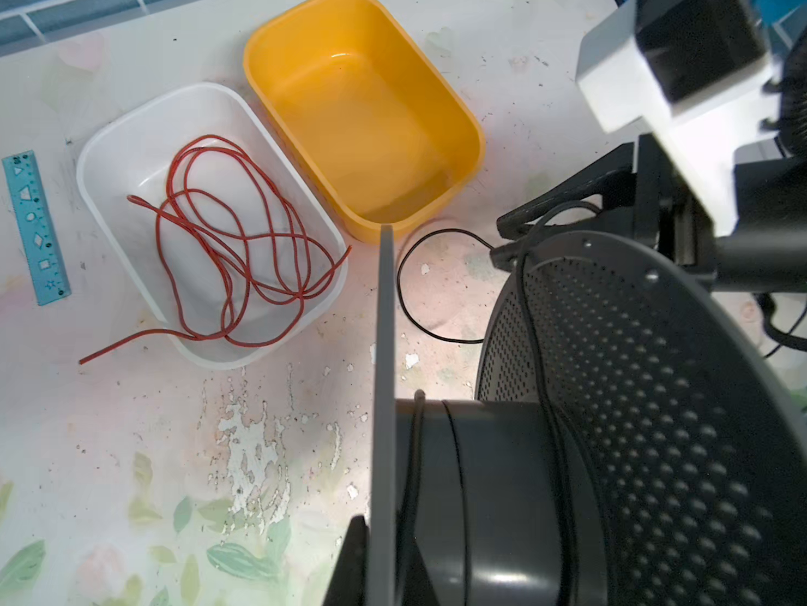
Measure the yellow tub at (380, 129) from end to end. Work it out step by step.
Real size ≈ 25.2 cm
Edges: (293, 9), (437, 211)
Size in the image = √((437 - 293)² + (211 - 9)²) = 248 px
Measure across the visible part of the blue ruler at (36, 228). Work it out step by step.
Real size ≈ 15.9 cm
Edges: (17, 154), (55, 300)
Size in the image = √((55 - 17)² + (300 - 154)²) = 151 px
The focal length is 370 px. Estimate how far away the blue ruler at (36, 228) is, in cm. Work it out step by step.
Distance from the camera = focal length × real size / size in the image = 370 × 15.9 / 151 = 39.0 cm
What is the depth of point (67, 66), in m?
0.416
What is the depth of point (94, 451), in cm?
33.9
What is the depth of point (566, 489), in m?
0.105
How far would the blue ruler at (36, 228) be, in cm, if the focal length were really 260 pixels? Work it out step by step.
Distance from the camera = focal length × real size / size in the image = 260 × 15.9 / 151 = 27.4 cm
